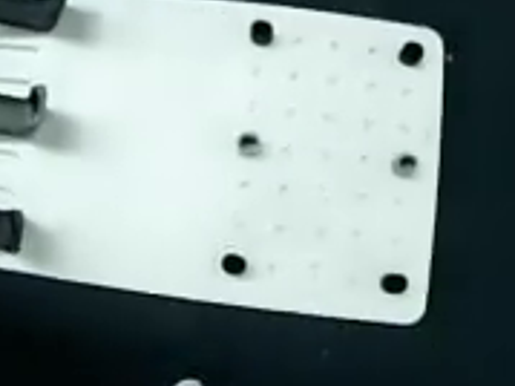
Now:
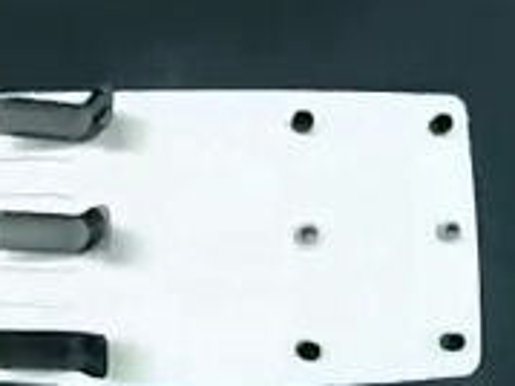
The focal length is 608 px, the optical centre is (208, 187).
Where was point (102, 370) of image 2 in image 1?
[16, 245]
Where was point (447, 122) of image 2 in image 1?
[418, 52]
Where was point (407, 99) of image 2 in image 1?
[379, 25]
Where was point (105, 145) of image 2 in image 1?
[63, 37]
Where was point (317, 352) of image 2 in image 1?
[243, 268]
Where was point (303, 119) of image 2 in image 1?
[262, 30]
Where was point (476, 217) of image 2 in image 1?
[439, 157]
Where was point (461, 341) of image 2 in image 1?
[404, 284]
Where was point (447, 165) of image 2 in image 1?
[413, 97]
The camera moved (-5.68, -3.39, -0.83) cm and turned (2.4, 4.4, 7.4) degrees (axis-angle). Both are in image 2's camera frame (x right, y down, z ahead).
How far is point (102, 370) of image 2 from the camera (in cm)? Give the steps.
Match in image 1: (16, 245)
Lens distortion: too large to triangulate
Estimated depth ≈ 26.9 cm
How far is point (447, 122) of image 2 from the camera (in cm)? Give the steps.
Match in image 1: (418, 52)
Lens distortion: too large to triangulate
Estimated depth ≈ 32.2 cm
